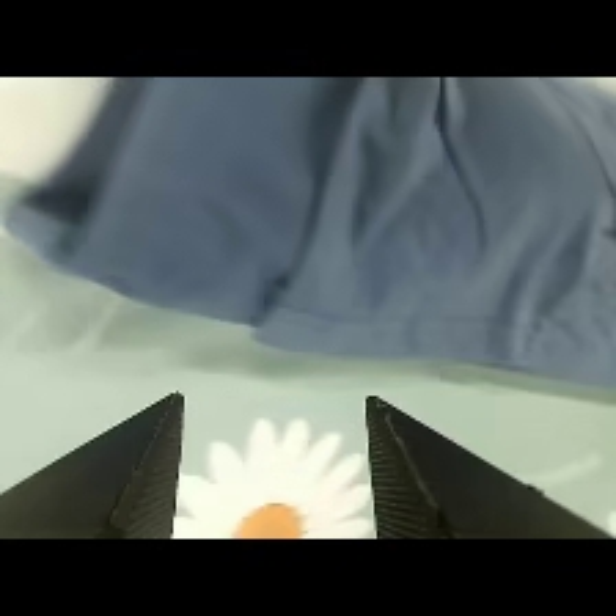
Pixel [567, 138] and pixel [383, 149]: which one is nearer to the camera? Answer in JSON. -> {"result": "pixel [383, 149]"}
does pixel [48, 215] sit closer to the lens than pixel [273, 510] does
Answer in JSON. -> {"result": true}
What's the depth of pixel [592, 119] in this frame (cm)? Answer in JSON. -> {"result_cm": 37.6}
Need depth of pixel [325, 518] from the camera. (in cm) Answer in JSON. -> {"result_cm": 32.5}
